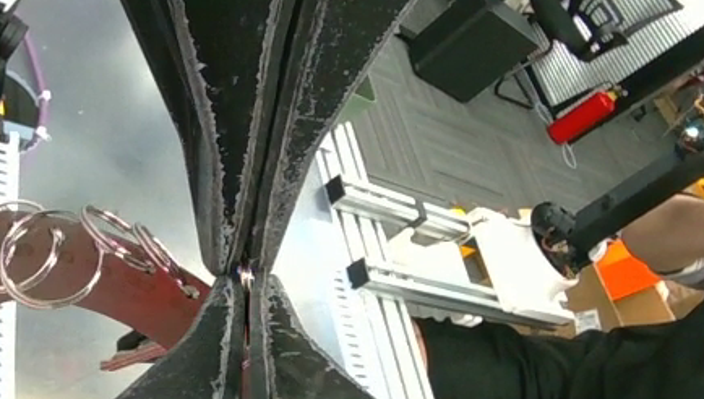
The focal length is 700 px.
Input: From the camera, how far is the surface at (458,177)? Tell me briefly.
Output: The camera is separated from the surface at (458,177) by 296.9 centimetres.
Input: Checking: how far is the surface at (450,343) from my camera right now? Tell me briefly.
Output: The camera sees the surface at (450,343) at a depth of 95.2 centimetres.
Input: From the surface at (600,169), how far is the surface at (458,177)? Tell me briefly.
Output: distance from the surface at (600,169) to the surface at (458,177) is roughly 171.5 centimetres
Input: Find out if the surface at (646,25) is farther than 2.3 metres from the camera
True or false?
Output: True
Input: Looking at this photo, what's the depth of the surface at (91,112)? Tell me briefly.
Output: The estimated depth of the surface at (91,112) from the camera is 64.1 centimetres.
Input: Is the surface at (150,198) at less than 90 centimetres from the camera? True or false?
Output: True
